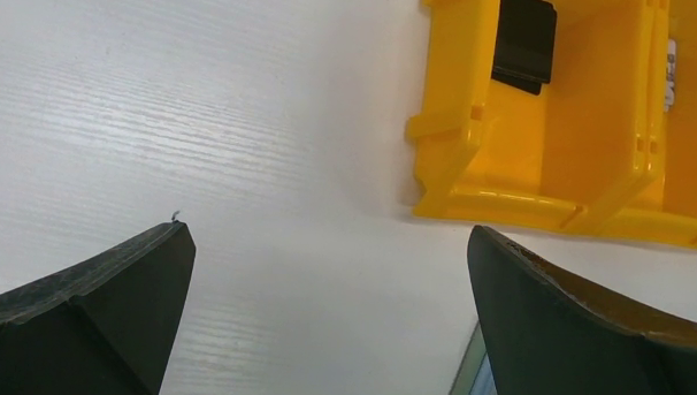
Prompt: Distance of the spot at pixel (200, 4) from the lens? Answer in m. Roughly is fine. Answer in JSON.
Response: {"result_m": 0.28}

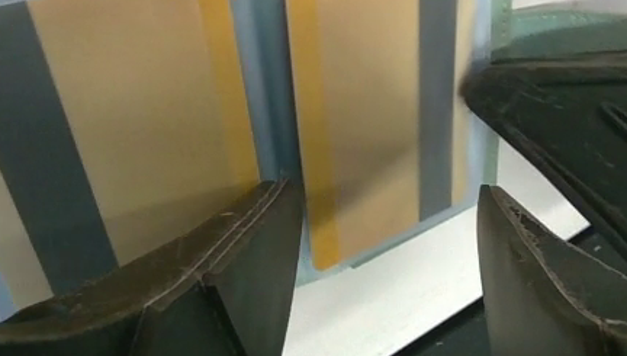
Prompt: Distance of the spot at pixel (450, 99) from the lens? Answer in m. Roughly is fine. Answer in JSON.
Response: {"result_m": 0.18}

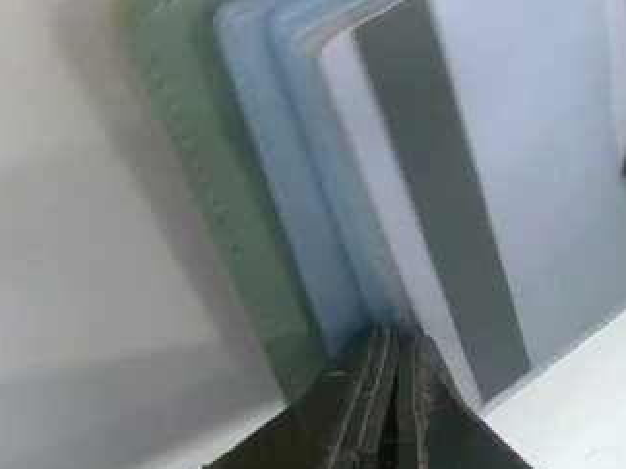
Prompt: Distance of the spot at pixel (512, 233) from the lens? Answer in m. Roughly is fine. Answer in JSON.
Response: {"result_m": 0.15}

